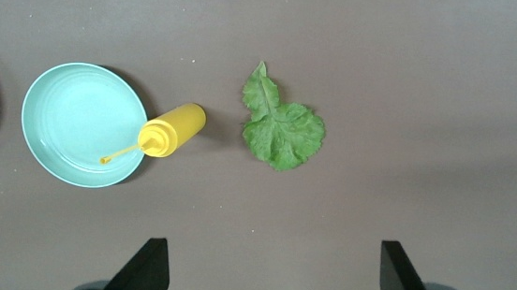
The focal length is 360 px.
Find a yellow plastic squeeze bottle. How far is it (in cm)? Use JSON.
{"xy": [169, 130], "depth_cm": 42.7}
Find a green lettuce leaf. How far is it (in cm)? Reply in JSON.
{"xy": [284, 134], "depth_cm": 56.5}
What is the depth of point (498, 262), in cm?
60.5
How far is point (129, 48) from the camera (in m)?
0.555
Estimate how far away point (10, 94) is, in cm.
57.5
